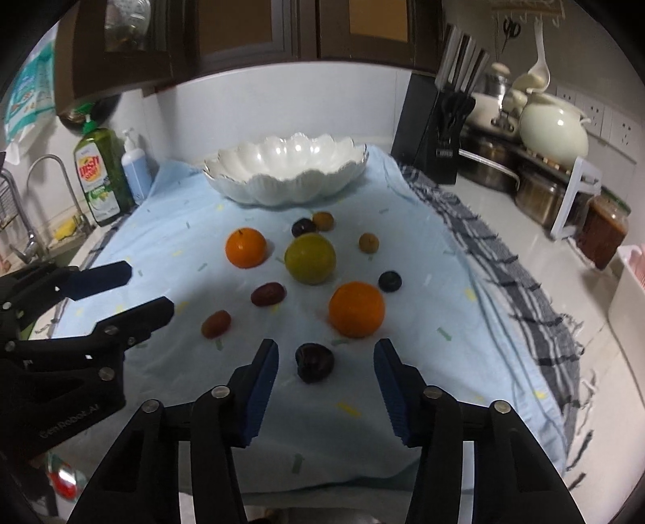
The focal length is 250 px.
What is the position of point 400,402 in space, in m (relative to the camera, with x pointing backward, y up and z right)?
(-0.075, -0.043, 0.025)

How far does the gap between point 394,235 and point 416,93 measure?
12.61 inches

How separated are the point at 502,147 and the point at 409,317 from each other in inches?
17.99

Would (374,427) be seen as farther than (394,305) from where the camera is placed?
No

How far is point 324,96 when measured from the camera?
17.36 inches

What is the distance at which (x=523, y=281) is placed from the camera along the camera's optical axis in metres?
0.226

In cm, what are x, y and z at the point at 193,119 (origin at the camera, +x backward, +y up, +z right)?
(-40.5, 34.3, -28.9)

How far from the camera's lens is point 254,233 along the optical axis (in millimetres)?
250

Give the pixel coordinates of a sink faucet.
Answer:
[21,209]

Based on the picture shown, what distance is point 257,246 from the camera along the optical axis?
0.808 ft

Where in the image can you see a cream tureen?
(554,133)

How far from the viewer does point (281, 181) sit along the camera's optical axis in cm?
28.7

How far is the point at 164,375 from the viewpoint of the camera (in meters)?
0.159

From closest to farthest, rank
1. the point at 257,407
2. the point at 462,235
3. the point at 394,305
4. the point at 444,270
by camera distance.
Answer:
the point at 257,407
the point at 394,305
the point at 444,270
the point at 462,235

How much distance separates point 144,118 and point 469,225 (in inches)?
26.78

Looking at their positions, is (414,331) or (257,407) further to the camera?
(414,331)

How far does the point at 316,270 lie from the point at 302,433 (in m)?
0.134

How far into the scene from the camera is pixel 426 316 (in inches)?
7.90

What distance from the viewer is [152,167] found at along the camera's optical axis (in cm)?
44.2
